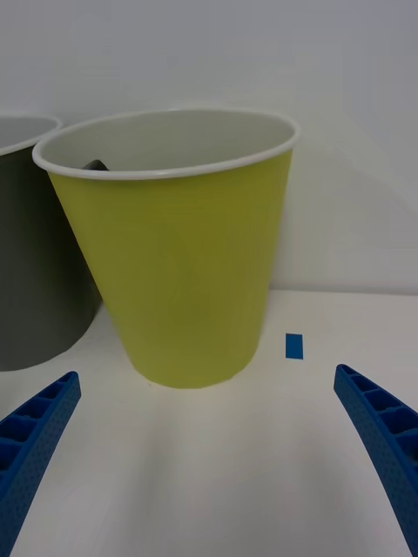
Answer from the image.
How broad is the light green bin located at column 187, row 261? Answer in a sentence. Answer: Side to side, the width of the light green bin located at column 187, row 261 is about 6.7in.
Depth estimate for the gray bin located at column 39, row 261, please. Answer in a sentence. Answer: The depth of the gray bin located at column 39, row 261 is 12.8in.
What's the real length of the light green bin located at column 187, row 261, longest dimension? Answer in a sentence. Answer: The longest side of the light green bin located at column 187, row 261 is approximately 9.9in.
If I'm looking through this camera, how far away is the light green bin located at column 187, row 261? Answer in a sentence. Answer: Along the camera's viewing axis, the light green bin located at column 187, row 261 is 9.5in out.
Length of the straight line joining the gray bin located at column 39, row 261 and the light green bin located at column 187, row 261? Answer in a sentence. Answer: The gray bin located at column 39, row 261 and the light green bin located at column 187, row 261 are 6.7in apart.
